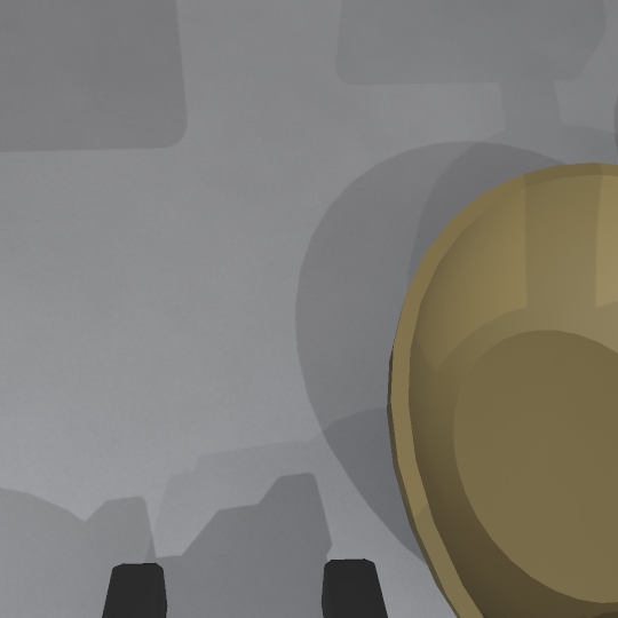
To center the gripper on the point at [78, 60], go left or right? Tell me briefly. My answer: left.
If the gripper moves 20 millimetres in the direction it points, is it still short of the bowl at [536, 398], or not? Yes.
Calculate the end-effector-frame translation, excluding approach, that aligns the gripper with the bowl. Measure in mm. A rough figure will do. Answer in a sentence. It needs 67 millimetres right and 9 millimetres up.
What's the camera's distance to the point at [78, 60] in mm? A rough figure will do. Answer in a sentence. The point at [78, 60] sits about 151 millimetres away.
